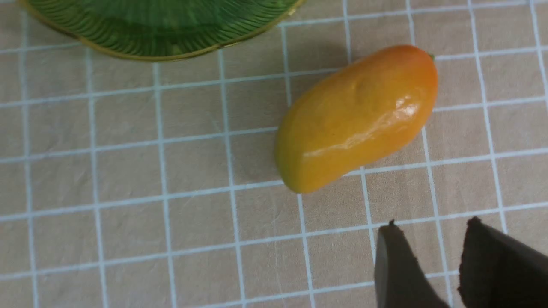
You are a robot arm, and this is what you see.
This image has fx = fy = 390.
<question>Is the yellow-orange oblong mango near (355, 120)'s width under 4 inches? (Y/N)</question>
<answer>Y.</answer>
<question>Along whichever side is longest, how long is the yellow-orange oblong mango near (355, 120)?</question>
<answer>4.5 inches.</answer>
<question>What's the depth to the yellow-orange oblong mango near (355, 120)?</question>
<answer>9.2 inches.</answer>
